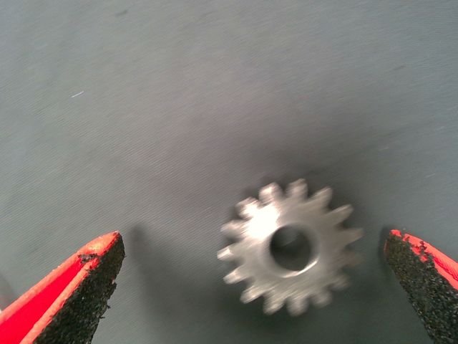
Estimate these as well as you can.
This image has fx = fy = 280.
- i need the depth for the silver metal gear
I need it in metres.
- The depth is 0.086 metres.
